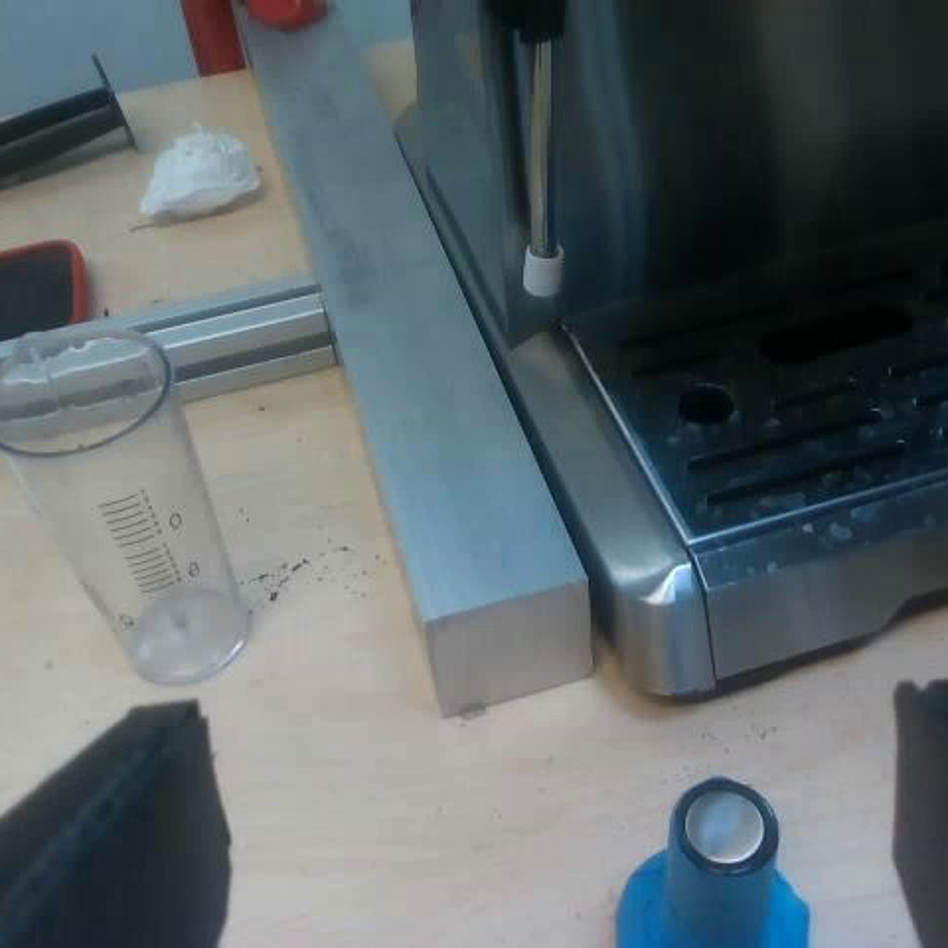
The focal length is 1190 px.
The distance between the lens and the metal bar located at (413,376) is 42cm.
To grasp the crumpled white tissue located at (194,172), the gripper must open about 5cm.
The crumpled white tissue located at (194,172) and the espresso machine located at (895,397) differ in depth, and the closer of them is the espresso machine.
